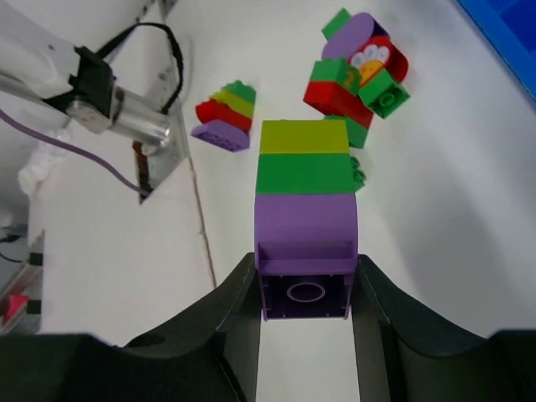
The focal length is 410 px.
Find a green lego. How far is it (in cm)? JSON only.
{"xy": [382, 94], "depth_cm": 35.3}
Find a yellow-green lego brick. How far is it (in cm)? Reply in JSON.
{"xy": [283, 137], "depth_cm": 14.6}
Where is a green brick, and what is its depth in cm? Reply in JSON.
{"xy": [283, 173], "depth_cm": 13.6}
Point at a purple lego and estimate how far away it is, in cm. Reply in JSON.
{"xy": [219, 134], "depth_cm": 46.4}
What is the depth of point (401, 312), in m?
0.091
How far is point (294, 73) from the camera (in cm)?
46.9
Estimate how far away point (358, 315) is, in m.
0.123
